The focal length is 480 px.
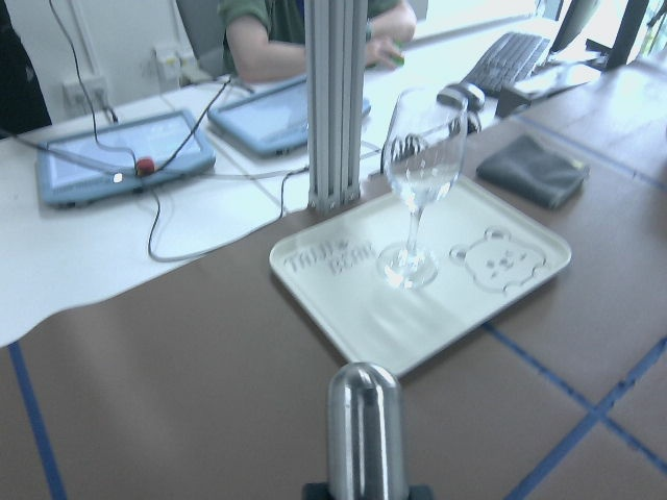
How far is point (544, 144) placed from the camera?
2.529ft

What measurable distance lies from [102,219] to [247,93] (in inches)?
18.98

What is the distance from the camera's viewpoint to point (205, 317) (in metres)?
0.51

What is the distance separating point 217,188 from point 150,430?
0.53 metres

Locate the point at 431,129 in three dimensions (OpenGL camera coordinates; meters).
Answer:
(0.088, 0.110, -0.434)

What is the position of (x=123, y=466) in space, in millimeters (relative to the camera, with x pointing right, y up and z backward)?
(-171, -173, -393)

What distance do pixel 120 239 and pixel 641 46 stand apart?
124.8cm

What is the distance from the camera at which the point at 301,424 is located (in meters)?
0.42

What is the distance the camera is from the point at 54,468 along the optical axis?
1.281ft

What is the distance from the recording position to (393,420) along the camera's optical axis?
14.0 cm

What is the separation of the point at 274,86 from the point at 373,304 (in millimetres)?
745

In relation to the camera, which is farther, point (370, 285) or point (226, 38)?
point (226, 38)

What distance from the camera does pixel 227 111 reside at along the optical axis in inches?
40.70

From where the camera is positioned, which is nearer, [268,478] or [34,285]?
[268,478]

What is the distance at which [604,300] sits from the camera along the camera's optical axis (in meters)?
0.53

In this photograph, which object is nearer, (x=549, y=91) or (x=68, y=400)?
(x=68, y=400)

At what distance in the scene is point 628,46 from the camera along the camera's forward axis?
1.09 metres

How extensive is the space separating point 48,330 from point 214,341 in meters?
0.17

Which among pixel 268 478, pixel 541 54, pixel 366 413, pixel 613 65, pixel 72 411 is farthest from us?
pixel 541 54

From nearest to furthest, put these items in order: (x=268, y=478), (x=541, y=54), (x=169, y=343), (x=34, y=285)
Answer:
1. (x=268, y=478)
2. (x=169, y=343)
3. (x=34, y=285)
4. (x=541, y=54)

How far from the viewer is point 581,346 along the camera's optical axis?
1.584ft

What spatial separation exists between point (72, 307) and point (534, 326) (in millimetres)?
488

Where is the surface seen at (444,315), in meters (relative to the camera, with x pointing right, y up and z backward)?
(0.116, -0.065, -0.509)
